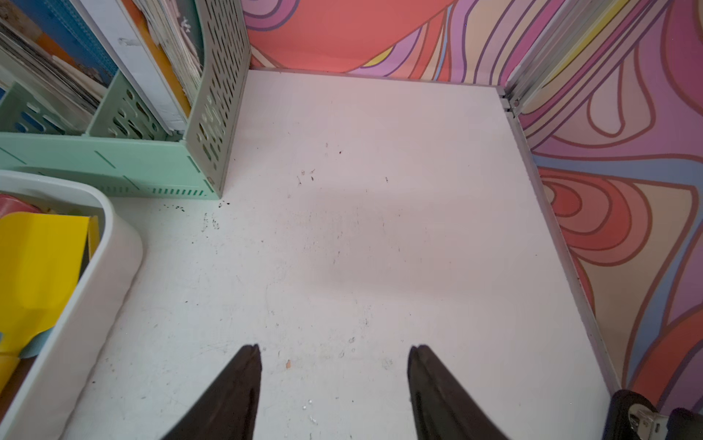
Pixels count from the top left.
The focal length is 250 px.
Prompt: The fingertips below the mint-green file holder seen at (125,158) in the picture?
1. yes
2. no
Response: 1. yes

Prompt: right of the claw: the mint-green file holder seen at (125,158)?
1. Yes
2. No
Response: 2. No

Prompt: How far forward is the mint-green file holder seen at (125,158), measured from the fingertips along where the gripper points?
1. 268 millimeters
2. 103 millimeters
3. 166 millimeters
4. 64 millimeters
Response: 3. 166 millimeters

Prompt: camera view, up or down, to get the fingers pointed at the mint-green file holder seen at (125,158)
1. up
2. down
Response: 1. up

